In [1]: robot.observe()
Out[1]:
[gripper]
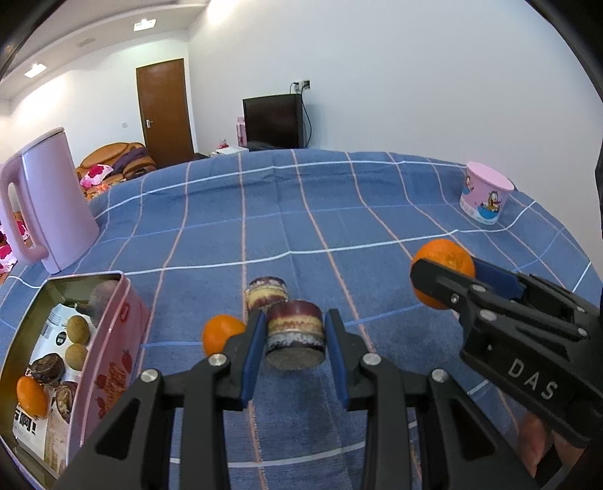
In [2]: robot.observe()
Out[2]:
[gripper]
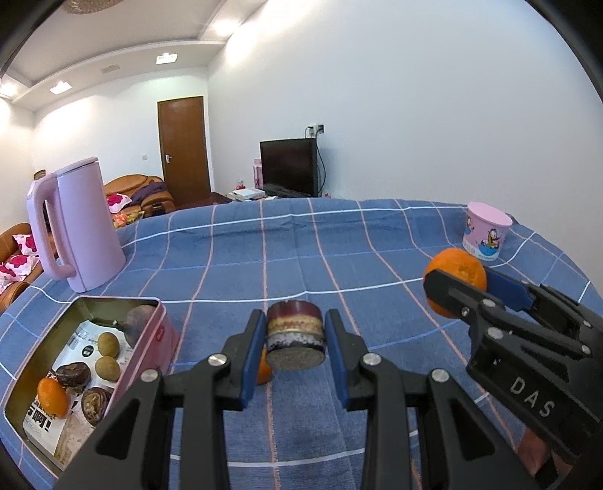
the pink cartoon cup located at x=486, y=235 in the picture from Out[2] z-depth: 11.9 in.
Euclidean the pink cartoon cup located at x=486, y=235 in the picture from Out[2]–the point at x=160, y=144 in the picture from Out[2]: 174.5 in.
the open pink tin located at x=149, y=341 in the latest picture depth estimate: 6.1 in.
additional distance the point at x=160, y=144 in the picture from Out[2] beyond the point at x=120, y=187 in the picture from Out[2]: 19.9 in.
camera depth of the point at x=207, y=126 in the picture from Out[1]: 116.0 in.
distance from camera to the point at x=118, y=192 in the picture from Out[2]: 104.2 in.
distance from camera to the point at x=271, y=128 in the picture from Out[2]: 80.7 in.
